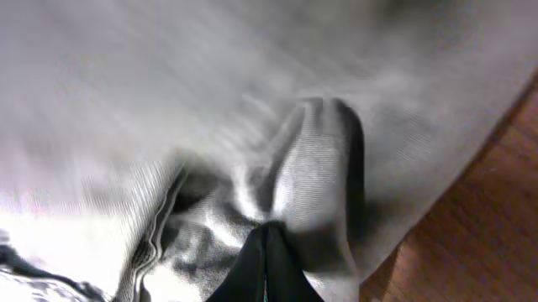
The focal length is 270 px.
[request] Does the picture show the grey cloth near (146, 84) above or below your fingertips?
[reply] above
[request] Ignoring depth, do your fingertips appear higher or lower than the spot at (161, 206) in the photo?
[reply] lower
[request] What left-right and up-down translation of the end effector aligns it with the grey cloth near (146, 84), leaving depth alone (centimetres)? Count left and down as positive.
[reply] 4.7, -5.0
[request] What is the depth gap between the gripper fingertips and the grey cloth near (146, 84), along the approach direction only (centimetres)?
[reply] 3.6
